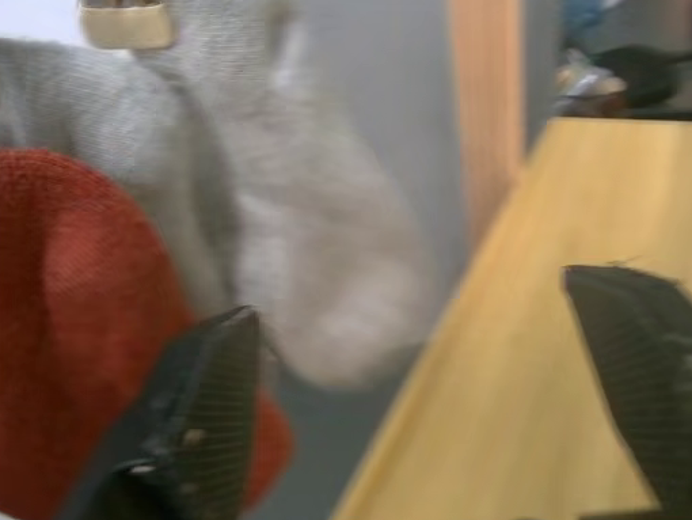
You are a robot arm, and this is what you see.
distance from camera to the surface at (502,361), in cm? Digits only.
30.1

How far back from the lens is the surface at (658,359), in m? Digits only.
0.071

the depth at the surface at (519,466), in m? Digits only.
0.255

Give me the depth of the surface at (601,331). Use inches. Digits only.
3.5

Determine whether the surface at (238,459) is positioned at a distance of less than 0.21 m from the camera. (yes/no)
Yes

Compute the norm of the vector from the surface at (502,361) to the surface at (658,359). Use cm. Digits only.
23.9

